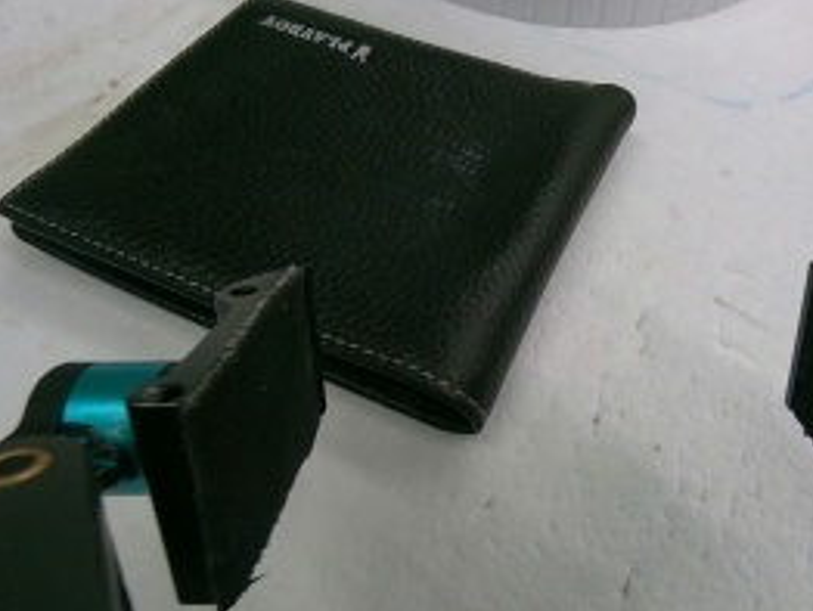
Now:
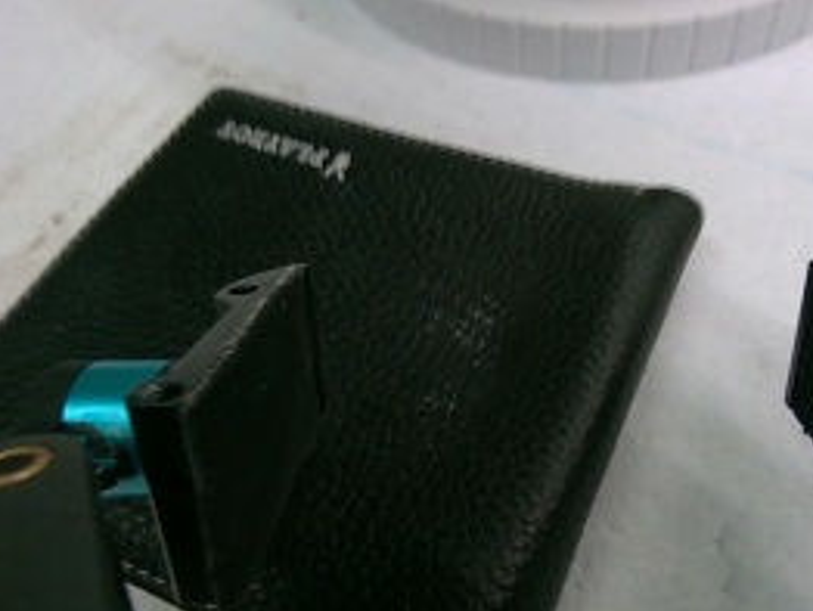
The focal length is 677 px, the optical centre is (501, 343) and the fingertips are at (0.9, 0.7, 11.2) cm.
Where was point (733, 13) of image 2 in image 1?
out of view
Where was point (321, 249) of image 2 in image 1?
[347, 106]
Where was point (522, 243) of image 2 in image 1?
[504, 111]
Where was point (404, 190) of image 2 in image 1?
[413, 72]
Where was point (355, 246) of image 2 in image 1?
[375, 105]
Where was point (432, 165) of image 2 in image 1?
[435, 58]
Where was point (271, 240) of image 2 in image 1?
[308, 96]
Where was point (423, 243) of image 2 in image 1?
[428, 107]
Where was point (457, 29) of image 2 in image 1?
out of view
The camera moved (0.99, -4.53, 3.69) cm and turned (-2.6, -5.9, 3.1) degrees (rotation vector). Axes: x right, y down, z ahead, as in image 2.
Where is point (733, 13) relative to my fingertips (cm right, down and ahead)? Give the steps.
Same point in image 1: out of view, so can't triangulate
Depth by eye ≈ 15.4 cm
Right of the camera = (x - centre x) × depth / focal length = (733 - 501) × 15.4 / 677 = 5.3 cm
Down from the camera = (y - centre y) × depth / focal length = (13 - 343) × 15.4 / 677 = -7.5 cm
From the fingertips = (right, down, depth) - fingertips = (5.3, -7.5, 15.4) - (0.9, 0.7, 11.2) = (4.4, -8.2, 4.2) cm
Would closing now pinch that exact spot? no
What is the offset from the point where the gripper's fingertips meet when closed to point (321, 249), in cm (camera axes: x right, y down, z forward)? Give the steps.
Same point in image 1: (347, 106)
Lens distortion: small
With the camera's turn undone = (347, 106) rotated by (2.6, 5.9, -3.1) degrees = (404, 83)
Shift in y = 83 - 249 = -166 px
Pixels from centre = 83 - 343 = -260 px
Depth = (focal length × move down - pixels from centre × move ahead) / shift = (677 × (-4.53) - (-260) × 3.69) / (-166) = (-3066.81 - (-959.4)) / (-166) = -2107.41 / (-166) = 12.7 cm
Right of the camera = (x - centre x) × depth / focal length = (321 - 501) × 12.7 / 677 = -3.4 cm
Down from the camera = (y - centre y) × depth / focal length = (249 - 343) × 12.7 / 677 = -1.8 cm
From the fingertips = (right, down, depth) - fingertips = (-3.4, -1.8, 12.7) - (0.9, 0.7, 11.2) = (-4.3, -2.5, 1.5) cm
Would closing now pinch that exact spot? no
